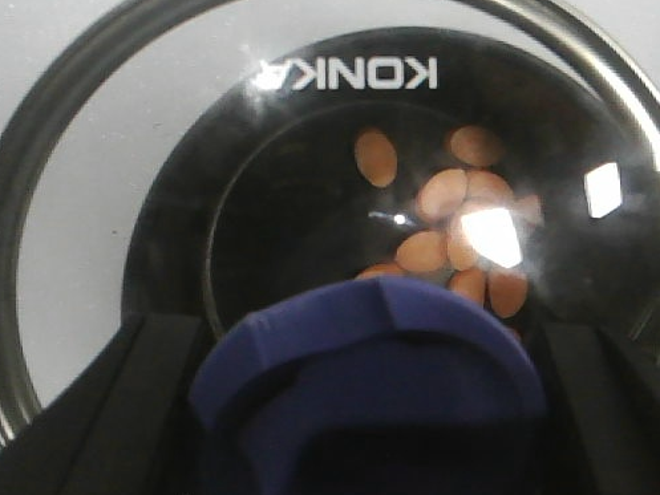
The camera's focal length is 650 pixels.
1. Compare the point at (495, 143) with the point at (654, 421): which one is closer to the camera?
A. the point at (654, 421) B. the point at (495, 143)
A
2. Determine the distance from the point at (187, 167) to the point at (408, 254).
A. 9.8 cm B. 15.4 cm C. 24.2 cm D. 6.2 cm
A
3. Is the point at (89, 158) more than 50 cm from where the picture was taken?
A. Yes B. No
B
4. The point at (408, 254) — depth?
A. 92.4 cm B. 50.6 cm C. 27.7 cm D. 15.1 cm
C
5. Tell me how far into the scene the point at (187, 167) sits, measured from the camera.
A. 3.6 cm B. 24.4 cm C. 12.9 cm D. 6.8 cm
B
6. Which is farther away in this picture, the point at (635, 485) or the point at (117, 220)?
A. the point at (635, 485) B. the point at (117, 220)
B
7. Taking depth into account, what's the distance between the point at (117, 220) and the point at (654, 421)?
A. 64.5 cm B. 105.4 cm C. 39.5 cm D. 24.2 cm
D
